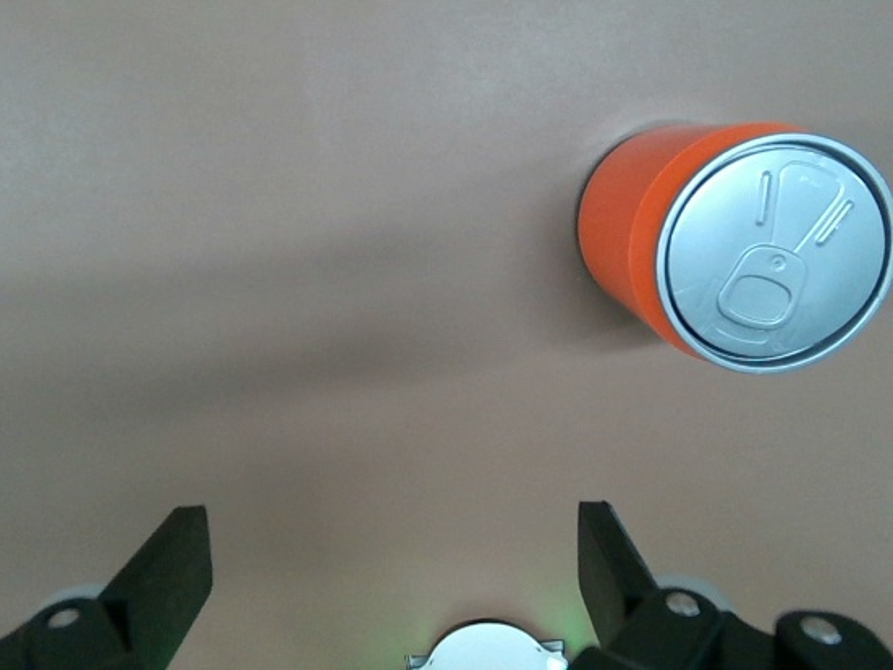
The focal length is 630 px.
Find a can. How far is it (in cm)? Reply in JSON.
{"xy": [746, 240], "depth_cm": 41.8}
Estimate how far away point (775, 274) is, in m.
0.423
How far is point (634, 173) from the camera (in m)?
0.492
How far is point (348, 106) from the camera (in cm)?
59.4
